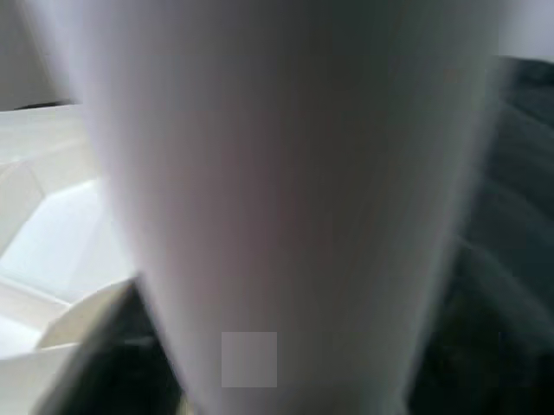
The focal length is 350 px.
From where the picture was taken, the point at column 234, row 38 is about 0.042 m away.
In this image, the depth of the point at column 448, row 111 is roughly 0.047 m.
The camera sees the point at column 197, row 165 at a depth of 0.052 m.
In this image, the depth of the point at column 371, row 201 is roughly 0.053 m.
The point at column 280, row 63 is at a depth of 0.045 m.
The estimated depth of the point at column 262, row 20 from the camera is 0.040 m.
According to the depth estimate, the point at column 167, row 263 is 0.065 m from the camera.
